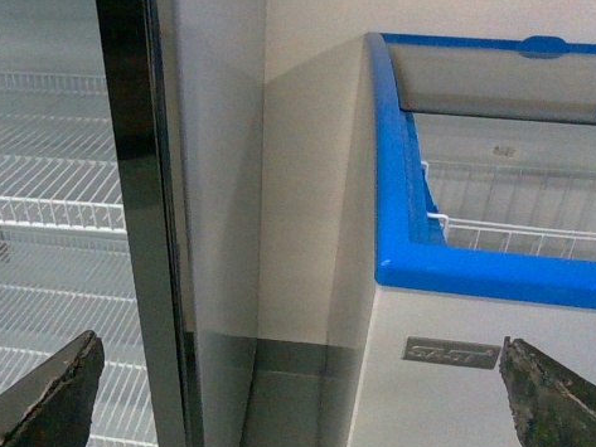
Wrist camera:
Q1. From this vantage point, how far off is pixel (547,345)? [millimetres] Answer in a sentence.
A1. The depth at pixel (547,345) is 370 millimeters.

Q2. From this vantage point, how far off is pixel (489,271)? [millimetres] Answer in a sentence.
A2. The depth at pixel (489,271) is 347 millimeters.

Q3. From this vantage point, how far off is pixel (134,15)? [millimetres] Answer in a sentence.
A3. The depth at pixel (134,15) is 272 millimeters.

